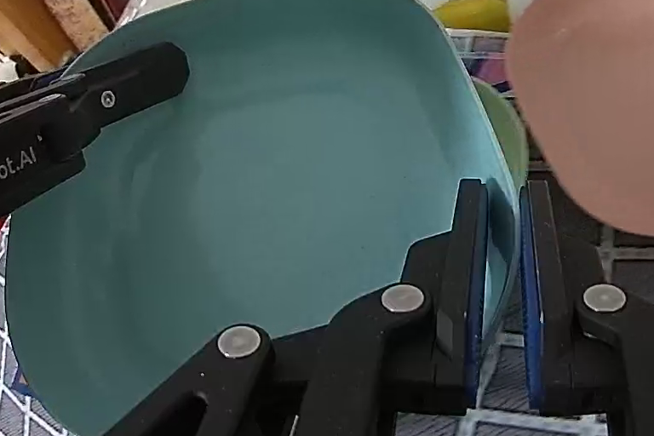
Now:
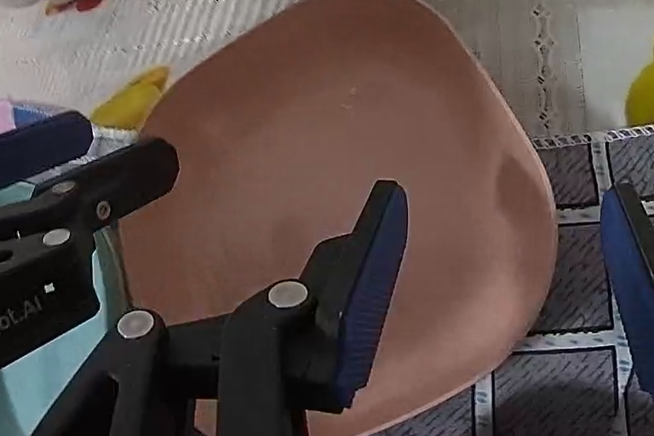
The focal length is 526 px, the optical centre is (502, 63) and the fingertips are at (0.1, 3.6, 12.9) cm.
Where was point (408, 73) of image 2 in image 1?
out of view
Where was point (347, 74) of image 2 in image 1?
out of view
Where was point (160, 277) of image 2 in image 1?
[559, 119]
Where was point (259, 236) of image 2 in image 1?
[640, 88]
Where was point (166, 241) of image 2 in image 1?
[565, 93]
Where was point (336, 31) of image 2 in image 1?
out of view
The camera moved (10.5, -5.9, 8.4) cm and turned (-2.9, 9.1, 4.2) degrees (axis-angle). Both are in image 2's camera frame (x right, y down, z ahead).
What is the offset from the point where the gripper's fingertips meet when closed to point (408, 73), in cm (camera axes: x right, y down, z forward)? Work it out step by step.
Same point in image 1: out of view, so can't triangulate
Depth by eye ≈ 17.5 cm
Right of the camera = (x - centre x) × depth / focal length = (408 - 502) × 17.5 / 526 = -3.1 cm
Down from the camera = (y - centre y) × depth / focal length = (73 - 63) × 17.5 / 526 = 0.3 cm
From the fingertips = (right, down, depth) - fingertips = (-3.1, 0.3, 17.5) - (0.1, 3.6, 12.9) = (-3.2, -3.3, 4.6) cm
Between the fingers? no
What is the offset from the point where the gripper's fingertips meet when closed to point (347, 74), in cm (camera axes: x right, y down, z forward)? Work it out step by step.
Same point in image 1: out of view, so can't triangulate
Depth by eye ≈ 18.2 cm
Right of the camera = (x - centre x) × depth / focal length = (347 - 502) × 18.2 / 526 = -5.4 cm
Down from the camera = (y - centre y) × depth / focal length = (74 - 63) × 18.2 / 526 = 0.4 cm
From the fingertips = (right, down, depth) - fingertips = (-5.4, 0.4, 18.2) - (0.1, 3.6, 12.9) = (-5.5, -3.2, 5.3) cm
Between the fingers? no
